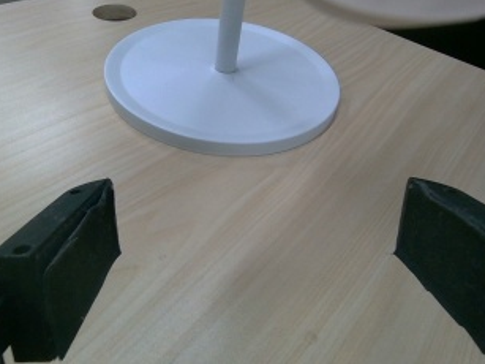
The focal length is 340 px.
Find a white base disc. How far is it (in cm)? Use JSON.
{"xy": [248, 113], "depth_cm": 26.3}
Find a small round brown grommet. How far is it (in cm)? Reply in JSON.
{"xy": [114, 11], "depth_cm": 38.7}
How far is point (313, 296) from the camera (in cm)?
17.5
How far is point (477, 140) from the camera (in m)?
0.290
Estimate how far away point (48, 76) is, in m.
0.286
